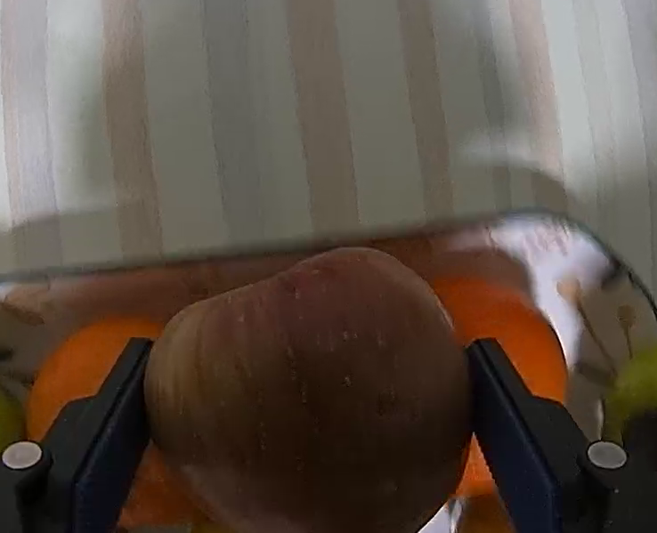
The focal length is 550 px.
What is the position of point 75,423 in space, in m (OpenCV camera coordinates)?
(-0.041, 0.027, 0.081)

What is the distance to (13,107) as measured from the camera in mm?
159

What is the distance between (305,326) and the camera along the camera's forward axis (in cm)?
8.7

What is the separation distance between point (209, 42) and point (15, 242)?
9.6 cm

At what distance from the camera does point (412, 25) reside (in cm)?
17.5

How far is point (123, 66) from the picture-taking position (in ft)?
0.53

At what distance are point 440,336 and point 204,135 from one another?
0.11 m

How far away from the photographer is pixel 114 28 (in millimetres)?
160

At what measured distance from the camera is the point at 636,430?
0.13 meters

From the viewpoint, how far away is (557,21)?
0.598ft

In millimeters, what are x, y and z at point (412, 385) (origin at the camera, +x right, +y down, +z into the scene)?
(14, 20, 88)

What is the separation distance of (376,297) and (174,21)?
0.411ft

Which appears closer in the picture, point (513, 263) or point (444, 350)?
point (444, 350)

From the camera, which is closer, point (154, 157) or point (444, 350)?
point (444, 350)

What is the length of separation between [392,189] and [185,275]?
0.08 meters

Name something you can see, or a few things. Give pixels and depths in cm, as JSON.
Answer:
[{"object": "red apple", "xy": [307, 399], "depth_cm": 8.2}, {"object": "cat-pattern plate", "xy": [610, 283], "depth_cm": 17.3}]

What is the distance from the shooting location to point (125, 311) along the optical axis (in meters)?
0.15
